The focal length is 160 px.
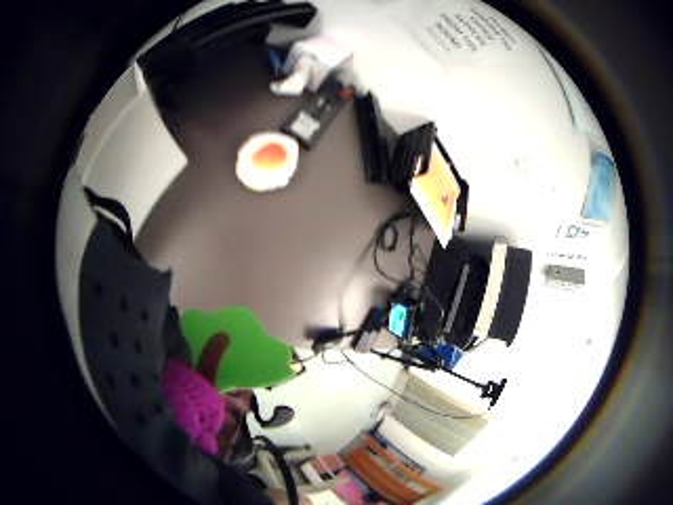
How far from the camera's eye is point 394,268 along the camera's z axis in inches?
19.19

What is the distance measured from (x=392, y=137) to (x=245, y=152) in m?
0.454

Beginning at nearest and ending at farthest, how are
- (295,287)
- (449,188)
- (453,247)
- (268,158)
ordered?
(268,158), (295,287), (449,188), (453,247)

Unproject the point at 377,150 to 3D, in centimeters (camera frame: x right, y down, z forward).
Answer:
(9.9, -25.6, 39.2)

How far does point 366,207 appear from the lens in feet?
1.341

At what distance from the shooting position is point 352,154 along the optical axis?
37.5cm

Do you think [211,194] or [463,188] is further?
[463,188]

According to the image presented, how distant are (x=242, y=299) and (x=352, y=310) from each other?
0.273m

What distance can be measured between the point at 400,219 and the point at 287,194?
13.82 inches

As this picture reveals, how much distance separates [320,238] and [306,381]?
1740 millimetres

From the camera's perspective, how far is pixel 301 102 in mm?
287

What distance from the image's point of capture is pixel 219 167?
0.740 feet

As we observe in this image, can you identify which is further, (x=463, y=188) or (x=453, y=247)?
(x=453, y=247)

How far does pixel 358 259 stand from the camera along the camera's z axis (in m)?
0.407

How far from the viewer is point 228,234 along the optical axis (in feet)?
0.808

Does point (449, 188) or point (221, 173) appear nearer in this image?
point (221, 173)

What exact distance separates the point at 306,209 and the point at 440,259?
0.834m

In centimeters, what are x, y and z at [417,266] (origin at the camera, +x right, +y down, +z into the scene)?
(28.3, 8.6, 55.4)

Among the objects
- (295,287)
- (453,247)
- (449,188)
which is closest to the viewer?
(295,287)

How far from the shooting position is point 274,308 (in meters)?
0.300

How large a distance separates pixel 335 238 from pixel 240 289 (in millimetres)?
227

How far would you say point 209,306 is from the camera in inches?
8.99

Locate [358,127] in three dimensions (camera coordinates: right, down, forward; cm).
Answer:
(4.8, -32.4, 37.9)
